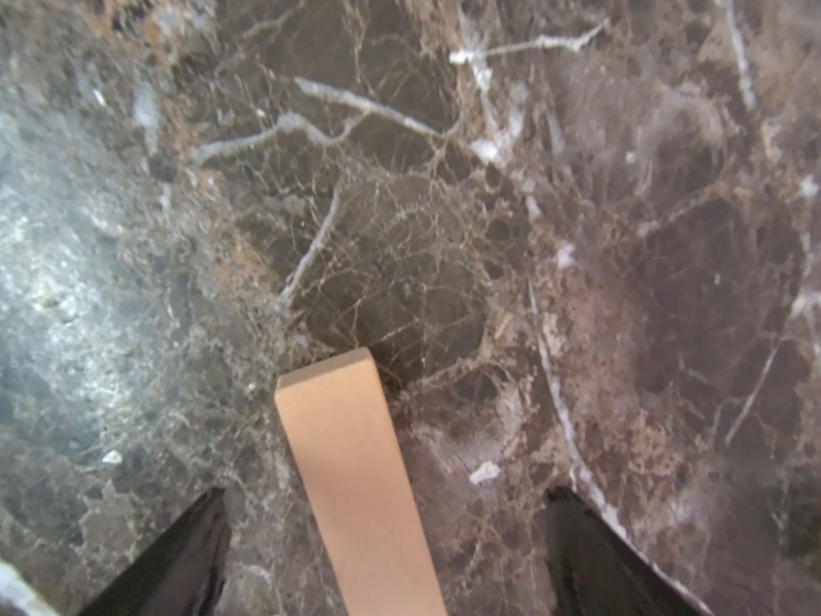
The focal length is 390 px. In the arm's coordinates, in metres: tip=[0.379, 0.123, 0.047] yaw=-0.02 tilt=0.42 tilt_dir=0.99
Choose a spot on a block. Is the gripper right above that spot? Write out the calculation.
Block: pixel (330, 398)
Where the gripper would land: (373, 467)
Error right in the picture ~ -0.012 m
Error up in the picture ~ 0.021 m
Picture right, in the arm's axes = (cos(yaw), sin(yaw)) = (cos(-0.02), sin(-0.02)) = (1.000, -0.020)
Picture up, in the arm's axes = (-sin(yaw), cos(yaw)) = (0.020, 1.000)
Move = error right * picture right + error up * picture up = -0.012 * (1.000, -0.020) + 0.021 * (0.020, 1.000) = (-0.012, 0.021) m
Target = tip + move = (0.379, 0.123) + (-0.012, 0.021) = (0.367, 0.144) m
Length of the move = sqrt((-0.012)**2 + 0.021**2) = 0.024 m
Lined up (within 0.02 m)? 0.024 >= 0.02, so no
